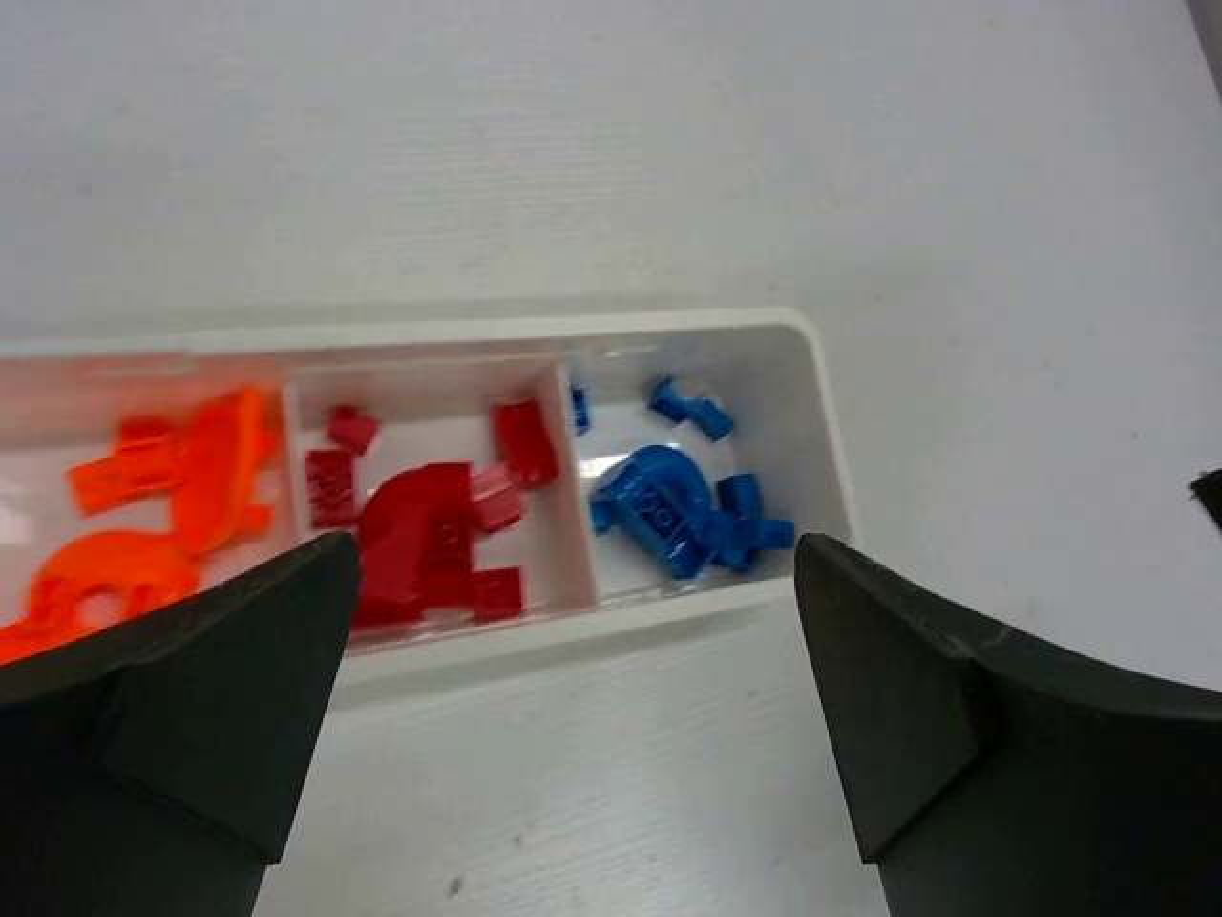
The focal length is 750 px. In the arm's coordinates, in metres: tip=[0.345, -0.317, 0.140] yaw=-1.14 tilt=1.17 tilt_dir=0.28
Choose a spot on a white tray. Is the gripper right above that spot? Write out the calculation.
White tray: pixel (812, 373)
Spot straight below the gripper: (491, 598)
Error right in the image ≈ 0.103 m
Error up in the image ≈ 0.077 m
Image right, in the arm's axes = (cos(yaw), sin(yaw)) = (cos(-1.14), sin(-1.14)) = (0.418, -0.909)
Image up, in the arm's axes = (-sin(yaw), cos(yaw)) = (0.909, 0.418)
Move = error right × image right + error up × image up = 0.103 × (0.418, -0.909) + 0.077 × (0.909, 0.418) = (0.113, -0.061) m
Goal = tip + move = (0.345, -0.317) + (0.113, -0.061) = (0.458, -0.378) m
Distance to move = √(0.113² + (-0.061)²) = 0.128 m
Lined up (within 0.02 m)? 0.128 ≥ 0.02, so no
